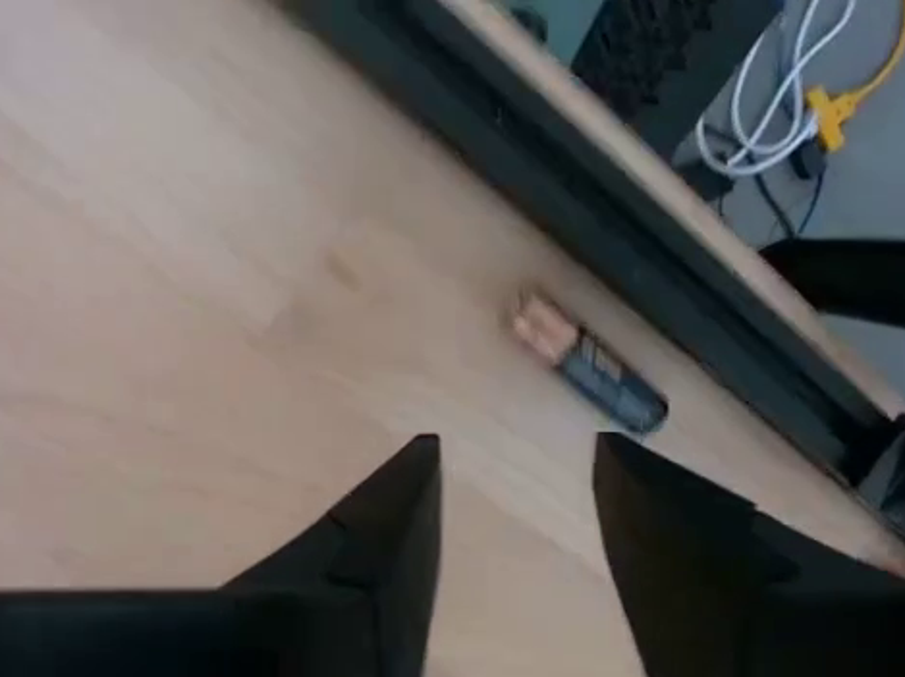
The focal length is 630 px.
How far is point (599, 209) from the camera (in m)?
0.137
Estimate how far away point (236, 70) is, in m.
0.132
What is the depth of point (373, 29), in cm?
12.3
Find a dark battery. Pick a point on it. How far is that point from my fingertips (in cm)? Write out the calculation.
Where the fingertips would meet: pixel (521, 456), depth ≈ 10.9 cm
Dark battery: pixel (560, 338), depth ≈ 15.5 cm
Ahead = object depth - fingertip depth = 15.5 - 10.9 = 4.6 cm
Right of the fingertips ≈ 1.4 cm
Down from the fingertips ≈ -2.1 cm
Total distance = √(ahead² + right² + down²) = √(4.6² + 1.4² + (-2.1)²) = 5.2 cm
